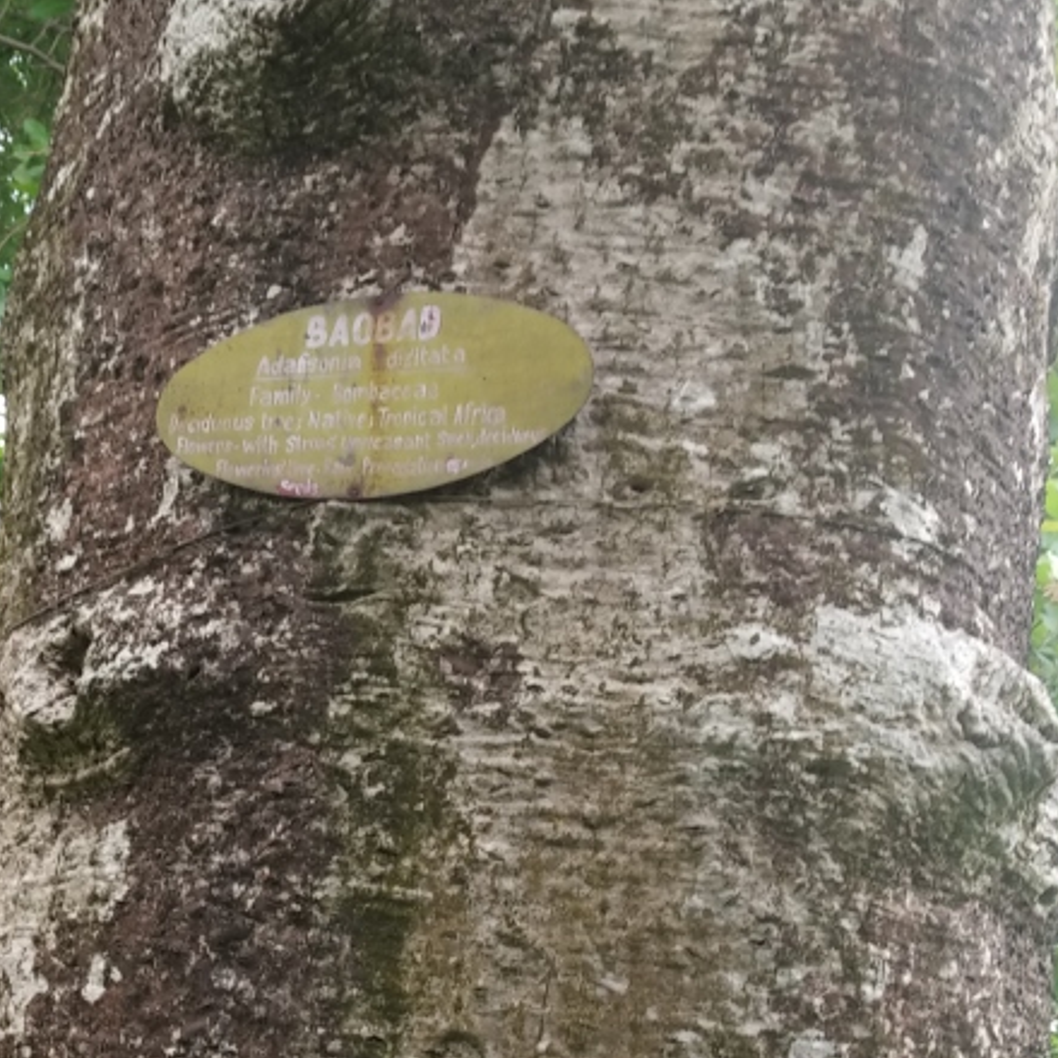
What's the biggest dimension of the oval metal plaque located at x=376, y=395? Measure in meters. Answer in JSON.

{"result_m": 0.29}

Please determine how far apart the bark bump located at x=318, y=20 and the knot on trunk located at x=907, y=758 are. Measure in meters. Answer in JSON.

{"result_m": 0.63}

